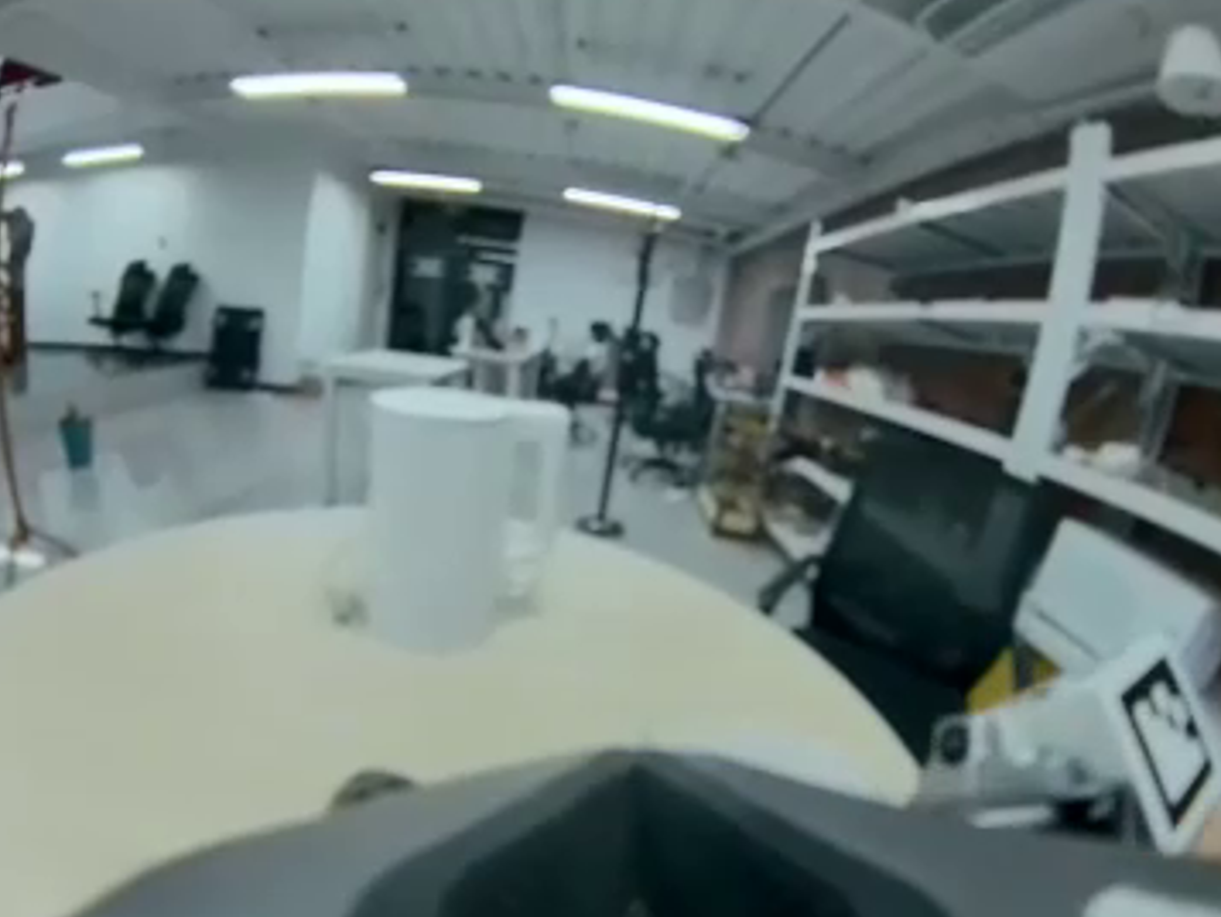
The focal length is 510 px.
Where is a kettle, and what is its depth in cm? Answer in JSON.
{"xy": [442, 514], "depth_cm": 46.2}
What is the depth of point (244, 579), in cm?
52.6
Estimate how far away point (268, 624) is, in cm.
46.8
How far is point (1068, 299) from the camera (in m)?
1.152
